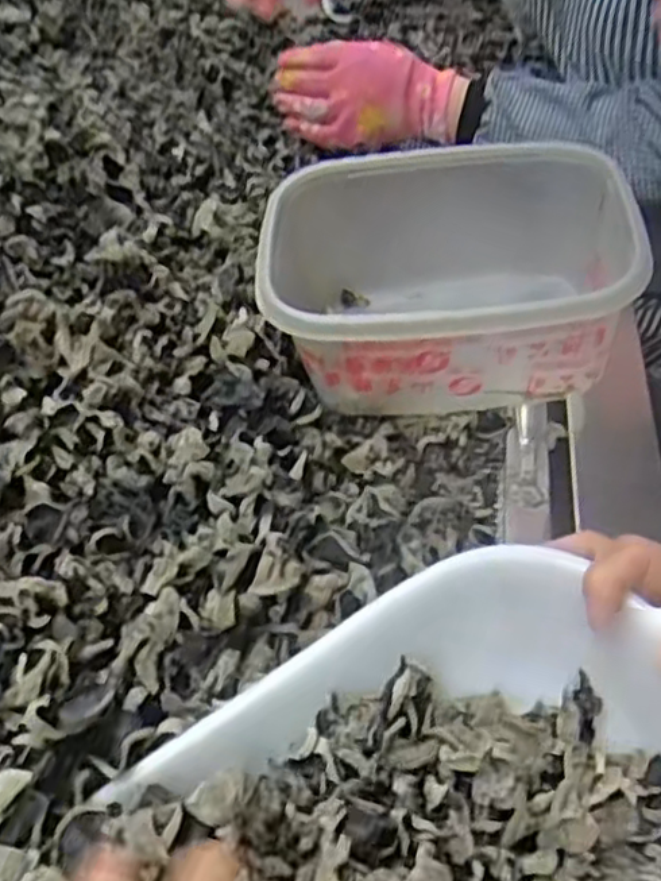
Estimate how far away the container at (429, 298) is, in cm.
52.3
